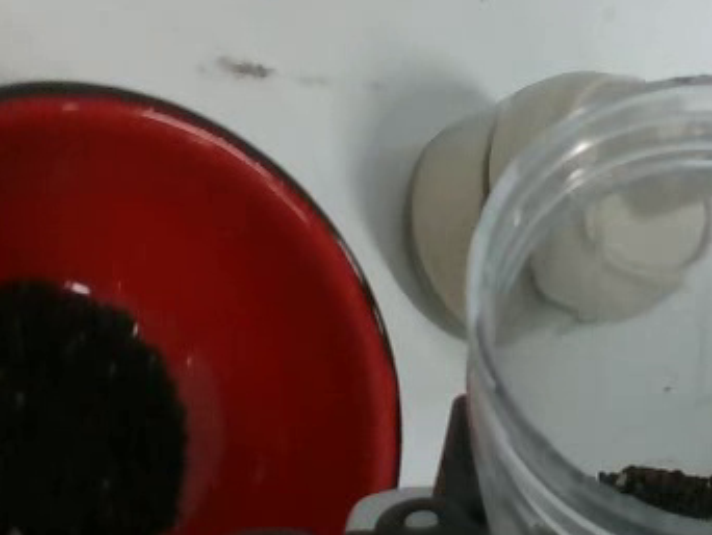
* **shallower of point (217,57) and point (496,28):** point (217,57)
* **point (173,225) depth from viewpoint:** 33.6 cm
* **point (215,527) depth estimate:** 34.1 cm
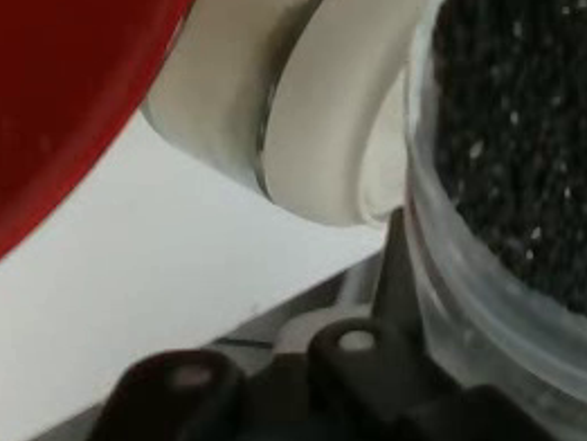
* **shallower of point (246,239) and point (217,120):** point (217,120)
* **point (306,48) depth from viewpoint:** 33.3 cm
* **point (7,37) depth estimate:** 27.9 cm
